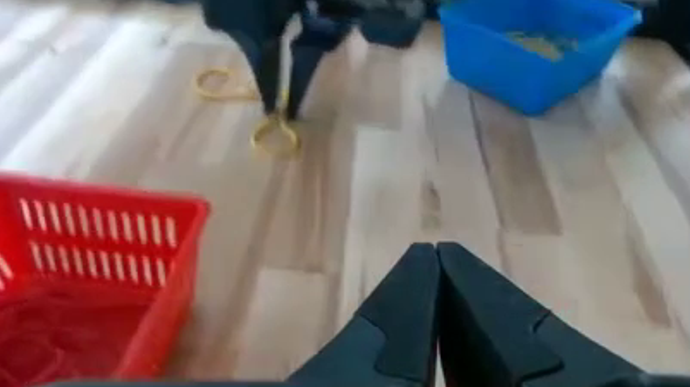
Prompt: How much distance separates the camera from the spot at pixel (176, 217)? No need to be exact. Reply in plain English.
Response: Depth: 0.26 metres.

Prompt: distance the spot at pixel (150, 288) and the spot at pixel (85, 85)
No need to be exact. Reply in plain English.
Response: I'd say 0.23 metres.

Prompt: Quick one: the spot at pixel (85, 85) or the spot at pixel (150, 288), which is farther out from the camera? Reply in plain English.
Response: The spot at pixel (85, 85).

